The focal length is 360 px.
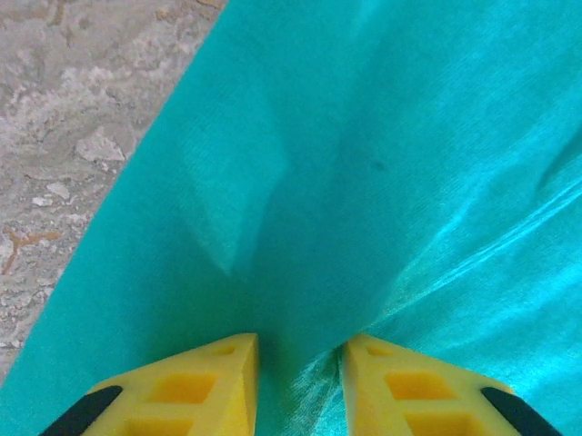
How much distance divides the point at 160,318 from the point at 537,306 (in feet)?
0.305

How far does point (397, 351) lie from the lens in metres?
0.077

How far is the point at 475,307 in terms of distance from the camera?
86 mm

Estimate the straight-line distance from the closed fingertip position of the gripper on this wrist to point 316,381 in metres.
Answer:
0.009

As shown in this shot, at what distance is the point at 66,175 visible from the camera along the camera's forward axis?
0.085 m

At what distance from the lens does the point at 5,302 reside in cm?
9.7

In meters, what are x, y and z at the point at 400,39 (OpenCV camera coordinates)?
(0.021, -0.035, 0.070)

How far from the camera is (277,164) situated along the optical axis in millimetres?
79

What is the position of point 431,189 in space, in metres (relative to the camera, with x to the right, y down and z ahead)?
(0.029, -0.006, 0.076)

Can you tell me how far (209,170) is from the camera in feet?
0.259

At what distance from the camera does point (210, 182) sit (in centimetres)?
8.0

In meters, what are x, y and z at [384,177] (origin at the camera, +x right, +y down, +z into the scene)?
(0.019, -0.009, 0.077)

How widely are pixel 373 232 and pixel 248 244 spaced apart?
0.095ft

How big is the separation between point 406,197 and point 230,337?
0.052 meters

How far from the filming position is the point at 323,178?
0.260 ft

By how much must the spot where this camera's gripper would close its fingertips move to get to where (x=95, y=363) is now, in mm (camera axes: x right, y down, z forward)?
(-55, 4, 2)

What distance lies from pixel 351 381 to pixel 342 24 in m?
0.075

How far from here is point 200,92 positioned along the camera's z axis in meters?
0.075

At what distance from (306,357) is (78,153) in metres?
0.074

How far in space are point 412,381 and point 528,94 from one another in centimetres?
6.3

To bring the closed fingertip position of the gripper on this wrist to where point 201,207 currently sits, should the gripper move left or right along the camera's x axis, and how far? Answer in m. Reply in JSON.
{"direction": "left", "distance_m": 0.023}

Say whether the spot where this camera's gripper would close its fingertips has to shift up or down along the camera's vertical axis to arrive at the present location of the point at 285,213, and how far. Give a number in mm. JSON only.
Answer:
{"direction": "up", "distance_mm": 36}
